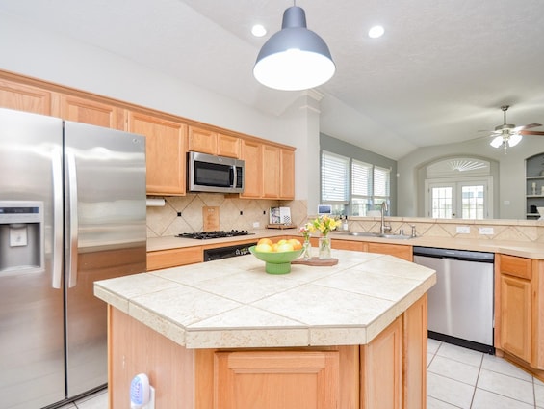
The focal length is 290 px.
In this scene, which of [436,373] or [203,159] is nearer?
[436,373]

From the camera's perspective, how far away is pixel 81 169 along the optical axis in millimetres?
1910

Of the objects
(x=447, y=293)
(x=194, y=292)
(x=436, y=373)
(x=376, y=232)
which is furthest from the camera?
(x=376, y=232)

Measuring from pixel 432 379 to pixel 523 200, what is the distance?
634 centimetres

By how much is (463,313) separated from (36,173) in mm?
3294

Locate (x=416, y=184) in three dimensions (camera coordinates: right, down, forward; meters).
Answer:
(4.03, -0.55, 7.91)

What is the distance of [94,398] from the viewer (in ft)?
6.37

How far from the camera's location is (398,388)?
110 centimetres

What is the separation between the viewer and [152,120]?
2692 mm

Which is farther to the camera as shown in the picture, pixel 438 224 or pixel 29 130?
pixel 438 224

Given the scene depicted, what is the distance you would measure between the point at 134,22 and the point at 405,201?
744cm

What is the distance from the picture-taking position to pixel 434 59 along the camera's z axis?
126 inches

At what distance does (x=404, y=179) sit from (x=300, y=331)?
26.7 ft

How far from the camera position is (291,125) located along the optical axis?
4.32 meters

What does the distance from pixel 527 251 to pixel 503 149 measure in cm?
588

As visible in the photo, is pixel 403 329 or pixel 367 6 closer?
pixel 403 329

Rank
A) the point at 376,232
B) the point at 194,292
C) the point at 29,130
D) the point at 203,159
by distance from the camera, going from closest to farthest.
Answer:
the point at 194,292, the point at 29,130, the point at 203,159, the point at 376,232

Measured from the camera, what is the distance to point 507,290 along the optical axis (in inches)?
87.2

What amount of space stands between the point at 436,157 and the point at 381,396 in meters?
7.88

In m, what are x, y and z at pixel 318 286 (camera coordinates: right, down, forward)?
(0.19, 0.33, 1.16)

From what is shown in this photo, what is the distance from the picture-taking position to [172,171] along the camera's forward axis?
286 cm

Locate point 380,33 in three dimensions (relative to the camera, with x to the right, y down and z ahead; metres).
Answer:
(1.06, -1.65, 2.77)

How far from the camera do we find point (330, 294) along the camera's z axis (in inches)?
41.6
